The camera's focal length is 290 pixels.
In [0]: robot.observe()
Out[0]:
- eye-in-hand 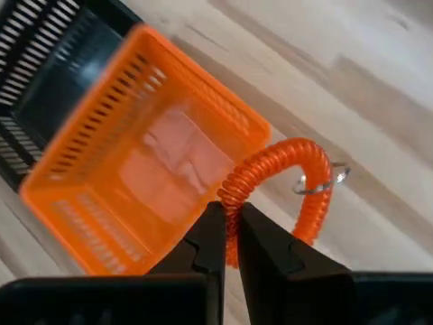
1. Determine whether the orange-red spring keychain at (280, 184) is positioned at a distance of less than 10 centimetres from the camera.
no
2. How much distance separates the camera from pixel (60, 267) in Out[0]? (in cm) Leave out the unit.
26.0
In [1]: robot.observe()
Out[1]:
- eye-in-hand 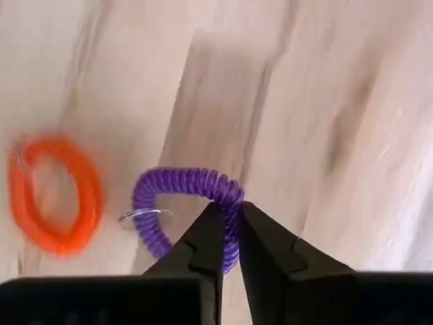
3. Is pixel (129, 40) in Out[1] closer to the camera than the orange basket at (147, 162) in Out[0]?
yes
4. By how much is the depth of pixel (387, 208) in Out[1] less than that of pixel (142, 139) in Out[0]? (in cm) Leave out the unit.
9.2
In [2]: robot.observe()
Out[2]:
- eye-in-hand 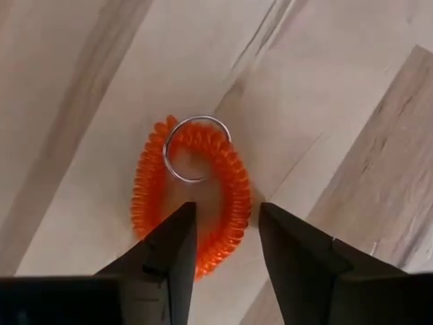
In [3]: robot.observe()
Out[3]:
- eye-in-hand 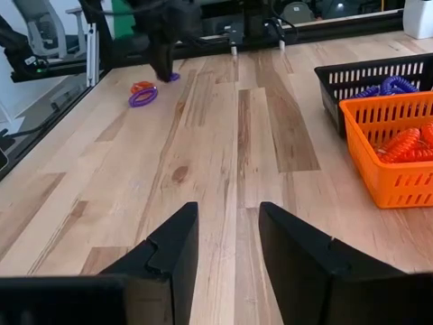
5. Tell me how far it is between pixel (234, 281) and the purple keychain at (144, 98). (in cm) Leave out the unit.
38.9
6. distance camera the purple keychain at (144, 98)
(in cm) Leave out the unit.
52.0
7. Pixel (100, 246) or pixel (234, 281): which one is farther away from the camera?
pixel (100, 246)
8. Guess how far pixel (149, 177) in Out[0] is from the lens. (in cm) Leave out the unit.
24.0
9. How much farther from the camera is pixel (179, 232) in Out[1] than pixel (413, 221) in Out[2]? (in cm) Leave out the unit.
2.9
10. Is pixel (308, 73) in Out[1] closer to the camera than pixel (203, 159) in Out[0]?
yes
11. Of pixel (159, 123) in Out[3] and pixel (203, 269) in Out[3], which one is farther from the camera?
pixel (159, 123) in Out[3]
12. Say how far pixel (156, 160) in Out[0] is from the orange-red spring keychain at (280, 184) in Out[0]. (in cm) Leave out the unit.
10.0
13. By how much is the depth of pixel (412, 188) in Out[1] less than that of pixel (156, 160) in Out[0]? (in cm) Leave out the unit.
9.0
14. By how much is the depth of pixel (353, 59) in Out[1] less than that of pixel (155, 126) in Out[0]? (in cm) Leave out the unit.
9.7
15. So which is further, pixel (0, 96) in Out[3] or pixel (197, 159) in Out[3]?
pixel (0, 96) in Out[3]
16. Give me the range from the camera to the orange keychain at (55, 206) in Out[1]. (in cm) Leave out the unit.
13.5
